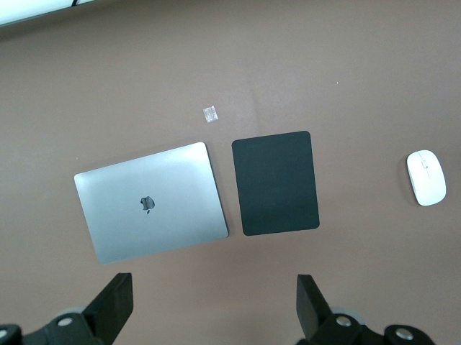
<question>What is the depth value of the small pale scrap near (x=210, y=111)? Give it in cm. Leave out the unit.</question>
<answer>58.5</answer>
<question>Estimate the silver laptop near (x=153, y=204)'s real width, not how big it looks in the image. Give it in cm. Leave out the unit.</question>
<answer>20.9</answer>
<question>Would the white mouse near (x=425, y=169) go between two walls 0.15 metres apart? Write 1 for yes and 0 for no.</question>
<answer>1</answer>
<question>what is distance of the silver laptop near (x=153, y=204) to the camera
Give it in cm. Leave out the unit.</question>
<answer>59.9</answer>
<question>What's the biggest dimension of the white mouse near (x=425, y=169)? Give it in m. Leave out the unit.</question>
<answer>0.108</answer>
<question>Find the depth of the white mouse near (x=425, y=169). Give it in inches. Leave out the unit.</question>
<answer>21.5</answer>
